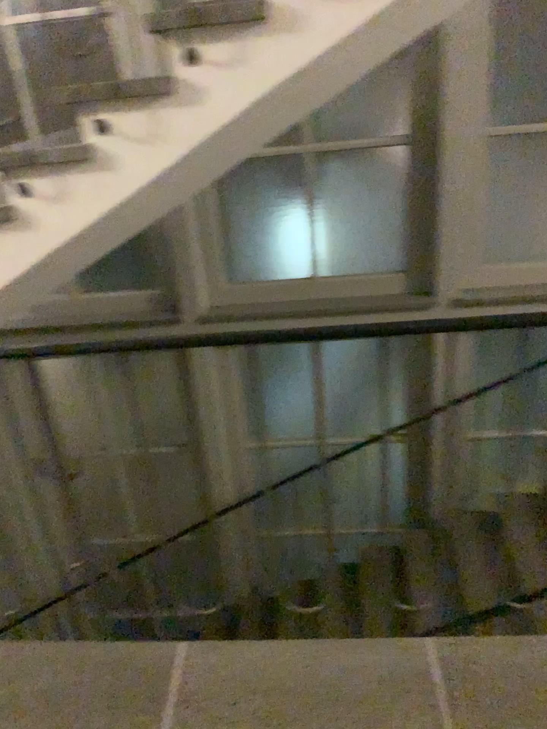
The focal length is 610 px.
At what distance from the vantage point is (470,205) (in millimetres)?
3773

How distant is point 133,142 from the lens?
1899 millimetres

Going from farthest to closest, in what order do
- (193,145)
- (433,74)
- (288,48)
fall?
(433,74), (193,145), (288,48)

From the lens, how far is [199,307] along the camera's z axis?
4.11 meters

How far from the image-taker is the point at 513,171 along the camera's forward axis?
364 cm

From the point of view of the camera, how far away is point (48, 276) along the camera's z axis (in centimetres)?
225

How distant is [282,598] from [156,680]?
3.24m

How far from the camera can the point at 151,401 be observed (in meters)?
4.43

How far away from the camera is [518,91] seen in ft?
11.4

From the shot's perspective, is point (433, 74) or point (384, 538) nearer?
point (433, 74)

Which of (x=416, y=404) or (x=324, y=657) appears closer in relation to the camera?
(x=324, y=657)

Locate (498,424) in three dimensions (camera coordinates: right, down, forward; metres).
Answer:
(1.63, 0.49, 4.38)

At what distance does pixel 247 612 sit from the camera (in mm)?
4555

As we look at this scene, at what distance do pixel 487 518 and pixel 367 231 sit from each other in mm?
2128

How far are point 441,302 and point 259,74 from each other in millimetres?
2566

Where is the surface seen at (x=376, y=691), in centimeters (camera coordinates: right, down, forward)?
(26, 84, 152)

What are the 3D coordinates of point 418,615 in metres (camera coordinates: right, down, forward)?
(0.92, 1.62, 3.81)

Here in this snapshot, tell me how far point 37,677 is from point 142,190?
1.47 m

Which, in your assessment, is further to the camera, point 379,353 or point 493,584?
point 379,353

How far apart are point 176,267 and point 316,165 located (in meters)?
1.11

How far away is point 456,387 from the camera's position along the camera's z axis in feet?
14.4

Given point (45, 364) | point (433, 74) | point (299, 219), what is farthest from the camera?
point (45, 364)

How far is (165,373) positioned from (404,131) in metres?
2.26
